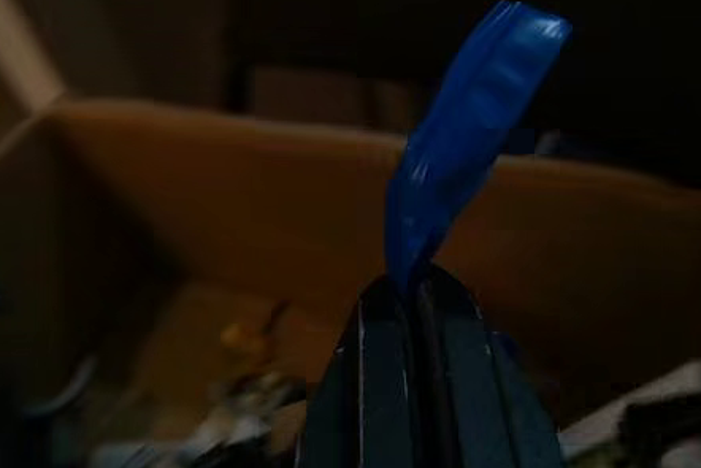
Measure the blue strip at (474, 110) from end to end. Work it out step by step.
Real span ~ 4.6 cm
Edges: (387, 259), (534, 9)
Span in the image = sqrt((534 - 387)**2 + (259 - 9)**2) = 290 px
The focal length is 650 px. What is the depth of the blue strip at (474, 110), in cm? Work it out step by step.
Depth = focal length * real span / span in the image = 650 * 4.6 / 290 = 10.3 cm
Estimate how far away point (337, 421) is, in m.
0.08
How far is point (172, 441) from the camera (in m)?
0.42
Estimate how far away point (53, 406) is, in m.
0.45
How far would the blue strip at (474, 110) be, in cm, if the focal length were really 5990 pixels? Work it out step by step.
Depth = focal length * real span / span in the image = 5990 * 4.6 / 290 = 95.0 cm
